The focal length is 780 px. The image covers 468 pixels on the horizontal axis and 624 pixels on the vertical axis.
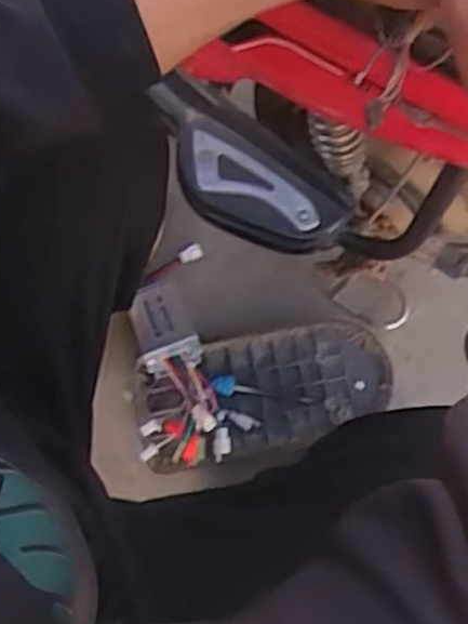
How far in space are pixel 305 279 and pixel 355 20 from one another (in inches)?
21.39

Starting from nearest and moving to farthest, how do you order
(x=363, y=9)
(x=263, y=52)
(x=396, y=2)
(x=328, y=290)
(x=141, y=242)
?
(x=396, y=2)
(x=363, y=9)
(x=263, y=52)
(x=141, y=242)
(x=328, y=290)

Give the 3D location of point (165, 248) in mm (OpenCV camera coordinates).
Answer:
(-90, -84, 1024)

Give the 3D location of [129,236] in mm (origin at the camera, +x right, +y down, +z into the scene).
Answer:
(-86, -62, 636)

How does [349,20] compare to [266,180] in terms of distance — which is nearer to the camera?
[349,20]

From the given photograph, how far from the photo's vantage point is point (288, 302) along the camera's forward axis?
1037mm

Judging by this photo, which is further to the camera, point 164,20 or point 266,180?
point 266,180

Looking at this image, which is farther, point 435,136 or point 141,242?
point 141,242

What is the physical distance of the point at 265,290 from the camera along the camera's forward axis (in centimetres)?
103.6

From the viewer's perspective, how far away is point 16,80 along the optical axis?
1.347ft

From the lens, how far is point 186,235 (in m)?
1.02

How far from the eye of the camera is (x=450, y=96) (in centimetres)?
50.4

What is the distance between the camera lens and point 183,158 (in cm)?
77.0

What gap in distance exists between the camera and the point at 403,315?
1010mm

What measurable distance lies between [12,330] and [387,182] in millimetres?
387

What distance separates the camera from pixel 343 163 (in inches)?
26.95

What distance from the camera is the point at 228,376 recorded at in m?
0.97

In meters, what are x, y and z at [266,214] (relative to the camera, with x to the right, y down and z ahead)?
(0.031, -0.094, 0.749)

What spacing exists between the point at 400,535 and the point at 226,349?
2.439 ft

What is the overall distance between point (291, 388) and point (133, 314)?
21.8 cm

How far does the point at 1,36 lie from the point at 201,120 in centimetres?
36.7

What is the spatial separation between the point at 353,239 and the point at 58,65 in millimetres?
401

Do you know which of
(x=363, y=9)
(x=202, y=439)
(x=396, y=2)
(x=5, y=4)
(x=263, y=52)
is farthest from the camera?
(x=202, y=439)
